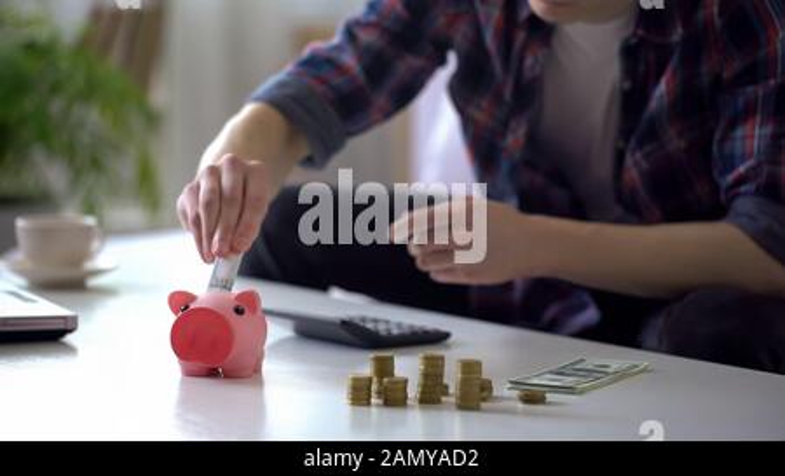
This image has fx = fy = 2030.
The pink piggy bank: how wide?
Somewhere near 0.3 ft.
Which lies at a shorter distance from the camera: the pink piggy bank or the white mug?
The pink piggy bank is in front.
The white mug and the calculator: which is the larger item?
The calculator, in real size.
